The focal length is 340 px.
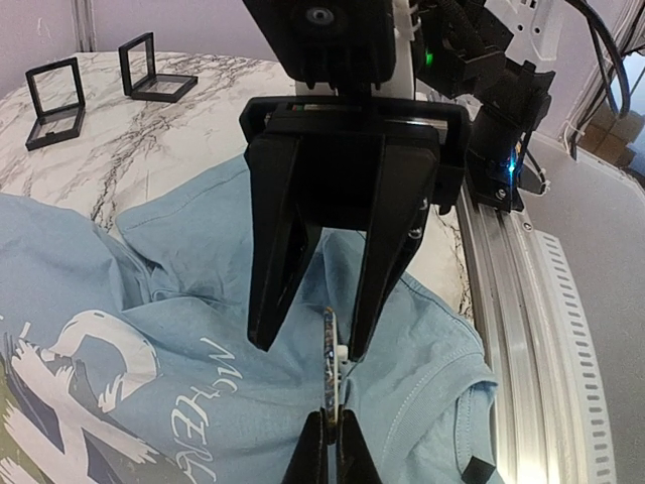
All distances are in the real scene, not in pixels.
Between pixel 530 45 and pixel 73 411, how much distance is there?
0.462 meters

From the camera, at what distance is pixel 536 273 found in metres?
0.284

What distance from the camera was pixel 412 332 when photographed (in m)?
0.206

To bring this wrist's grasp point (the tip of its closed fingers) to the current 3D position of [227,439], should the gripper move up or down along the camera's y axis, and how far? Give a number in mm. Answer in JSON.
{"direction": "down", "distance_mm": 42}

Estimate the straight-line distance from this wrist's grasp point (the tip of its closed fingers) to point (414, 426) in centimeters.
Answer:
9.3

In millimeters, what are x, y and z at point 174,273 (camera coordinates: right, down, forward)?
(-101, 16, 209)

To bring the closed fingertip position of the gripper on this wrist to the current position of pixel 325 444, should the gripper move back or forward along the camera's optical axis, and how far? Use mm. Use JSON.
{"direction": "back", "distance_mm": 17}

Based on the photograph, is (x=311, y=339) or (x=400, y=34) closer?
(x=400, y=34)

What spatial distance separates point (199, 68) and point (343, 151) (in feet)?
1.466

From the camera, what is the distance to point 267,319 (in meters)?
0.115

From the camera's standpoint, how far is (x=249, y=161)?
127 mm

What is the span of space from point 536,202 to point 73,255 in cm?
48.2

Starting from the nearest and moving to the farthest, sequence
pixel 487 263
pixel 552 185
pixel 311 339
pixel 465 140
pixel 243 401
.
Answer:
pixel 465 140 → pixel 243 401 → pixel 311 339 → pixel 487 263 → pixel 552 185

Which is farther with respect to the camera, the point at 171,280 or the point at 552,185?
the point at 552,185

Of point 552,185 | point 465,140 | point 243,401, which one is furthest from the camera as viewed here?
point 552,185

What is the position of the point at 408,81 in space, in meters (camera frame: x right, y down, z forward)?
(0.033, -0.068, 0.125)

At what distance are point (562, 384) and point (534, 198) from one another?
0.814ft

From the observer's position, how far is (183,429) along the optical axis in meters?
0.145

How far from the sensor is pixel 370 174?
13.7 centimetres

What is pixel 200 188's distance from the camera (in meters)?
0.258

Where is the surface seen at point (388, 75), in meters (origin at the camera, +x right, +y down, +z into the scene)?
(0.019, -0.054, 0.096)

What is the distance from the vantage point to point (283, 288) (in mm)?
124

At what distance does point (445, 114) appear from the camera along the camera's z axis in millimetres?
126

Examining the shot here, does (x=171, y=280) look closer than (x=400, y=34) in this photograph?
No

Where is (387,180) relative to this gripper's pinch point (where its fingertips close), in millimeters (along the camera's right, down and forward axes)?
(19, -77, 23)

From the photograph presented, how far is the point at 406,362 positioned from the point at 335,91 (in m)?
0.152

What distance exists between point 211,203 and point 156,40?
0.527m
